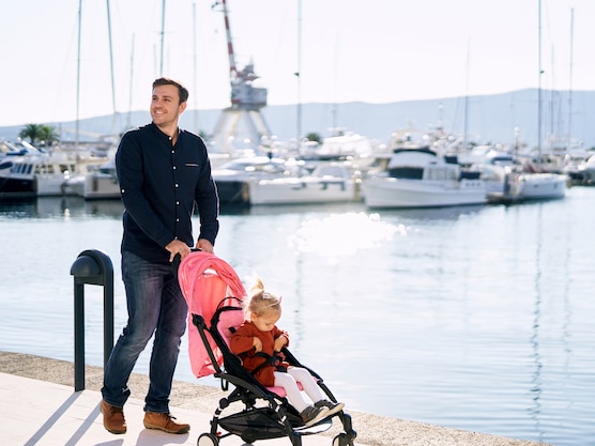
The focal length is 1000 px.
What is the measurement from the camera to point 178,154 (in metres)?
5.20

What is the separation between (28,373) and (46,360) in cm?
48

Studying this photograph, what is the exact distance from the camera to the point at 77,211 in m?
47.5

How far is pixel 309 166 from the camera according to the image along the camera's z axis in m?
65.8

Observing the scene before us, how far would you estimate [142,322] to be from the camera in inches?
203

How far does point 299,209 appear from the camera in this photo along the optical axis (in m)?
52.2

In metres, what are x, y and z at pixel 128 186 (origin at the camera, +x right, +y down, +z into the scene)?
(-0.85, -0.18, 5.07)

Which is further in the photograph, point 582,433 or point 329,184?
point 329,184

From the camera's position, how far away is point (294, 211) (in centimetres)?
5044

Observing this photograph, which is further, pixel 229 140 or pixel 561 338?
pixel 229 140

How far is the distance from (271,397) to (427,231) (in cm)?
3304

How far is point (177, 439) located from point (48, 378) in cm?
173

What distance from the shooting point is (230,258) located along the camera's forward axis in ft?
85.6

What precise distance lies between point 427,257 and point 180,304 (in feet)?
71.8

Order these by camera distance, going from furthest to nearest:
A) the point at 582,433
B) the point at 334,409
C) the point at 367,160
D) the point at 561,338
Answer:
the point at 367,160 > the point at 561,338 > the point at 582,433 > the point at 334,409

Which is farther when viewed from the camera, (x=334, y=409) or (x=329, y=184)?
(x=329, y=184)

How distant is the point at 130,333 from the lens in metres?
5.18

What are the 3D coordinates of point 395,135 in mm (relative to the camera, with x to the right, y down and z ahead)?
(6480, -5808, 66110)

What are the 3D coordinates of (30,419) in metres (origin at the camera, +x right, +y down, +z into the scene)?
(-1.41, 1.04, 5.30)

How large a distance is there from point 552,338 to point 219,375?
9446 millimetres

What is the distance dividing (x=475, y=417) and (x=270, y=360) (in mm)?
4257

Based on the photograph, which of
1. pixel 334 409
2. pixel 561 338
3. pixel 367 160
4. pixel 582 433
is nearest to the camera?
pixel 334 409

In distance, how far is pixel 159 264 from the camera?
517cm
